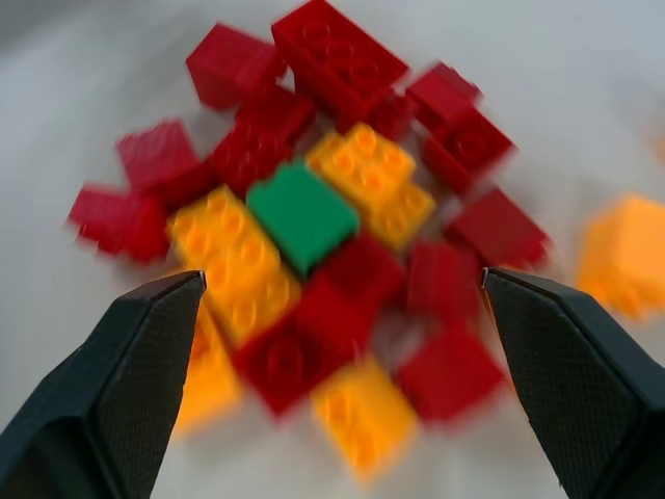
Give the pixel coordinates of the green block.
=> (302, 216)
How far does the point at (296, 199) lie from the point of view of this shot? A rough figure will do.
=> ~16 cm.
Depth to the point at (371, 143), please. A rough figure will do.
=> ~17 cm.
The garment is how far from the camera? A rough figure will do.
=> The camera can't see the garment from here.
